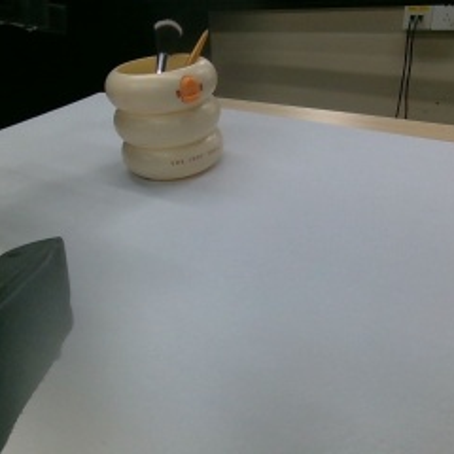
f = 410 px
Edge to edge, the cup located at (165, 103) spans 9.9 cm.
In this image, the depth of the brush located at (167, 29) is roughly 39.3 cm.
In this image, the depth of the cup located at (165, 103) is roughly 34.5 cm.
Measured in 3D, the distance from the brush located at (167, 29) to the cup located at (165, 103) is 9.8 cm.
